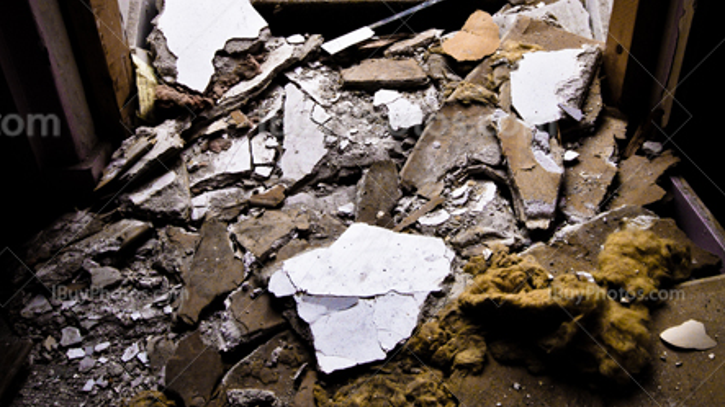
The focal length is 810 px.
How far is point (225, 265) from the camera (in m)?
1.41
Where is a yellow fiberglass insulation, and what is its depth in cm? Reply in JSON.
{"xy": [560, 311], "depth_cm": 120.0}
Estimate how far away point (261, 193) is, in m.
1.55
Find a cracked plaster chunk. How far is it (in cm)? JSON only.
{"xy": [364, 291], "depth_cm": 132.0}
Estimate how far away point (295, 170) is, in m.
1.60
